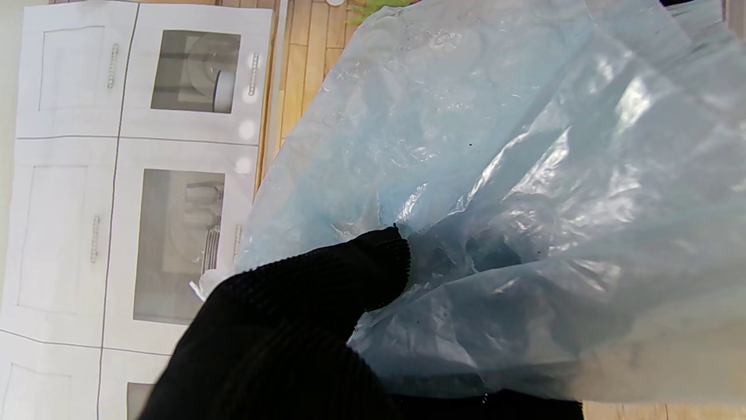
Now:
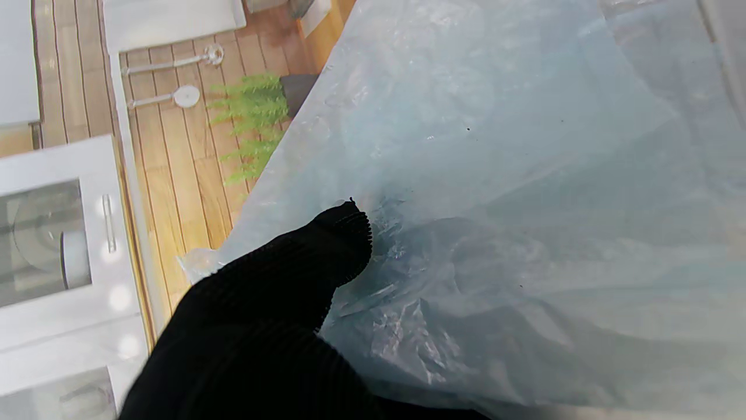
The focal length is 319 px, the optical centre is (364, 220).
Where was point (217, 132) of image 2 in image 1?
[349, 31]
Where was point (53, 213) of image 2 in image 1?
[217, 55]
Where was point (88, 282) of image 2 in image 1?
[229, 111]
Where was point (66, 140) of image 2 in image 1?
[239, 5]
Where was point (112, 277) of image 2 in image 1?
[246, 113]
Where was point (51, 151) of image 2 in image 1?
[227, 8]
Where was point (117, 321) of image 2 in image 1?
[241, 145]
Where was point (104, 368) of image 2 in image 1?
[222, 174]
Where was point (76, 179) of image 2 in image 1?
[238, 35]
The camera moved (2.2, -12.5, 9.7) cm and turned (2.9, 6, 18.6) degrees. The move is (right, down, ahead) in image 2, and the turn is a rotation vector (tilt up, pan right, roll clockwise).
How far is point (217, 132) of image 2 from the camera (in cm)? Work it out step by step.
In image 1: (349, 31)
Lens distortion: small
Without the rotation = (349, 31) rotated by (-2.9, -6, -18.6) degrees = (260, 68)
Shift in y = 68 - 132 = -64 px
Pixels from centre = 68 - 220 = -152 px
Depth = (focal length × move down - pixels from centre × move ahead) / shift = (319 × (-12.5) - (-152) × 9.7) / (-64) = (-3987.5 - (-1474.4)) / (-64) = -2513.1 / (-64) = 39.3 cm
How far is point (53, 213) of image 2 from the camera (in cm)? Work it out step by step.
In image 1: (217, 55)
Lens distortion: small
Without the rotation = (217, 55) rotated by (-2.9, -6, -18.6) degrees = (133, 128)
Shift in y = 128 - 213 = -85 px
Pixels from centre = 128 - 220 = -92 px
Depth = (focal length × move down - pixels from centre × move ahead) / shift = (319 × (-12.5) - (-92) × 9.7) / (-85) = (-3987.5 - (-892.4)) / (-85) = -3095.1 / (-85) = 36.4 cm
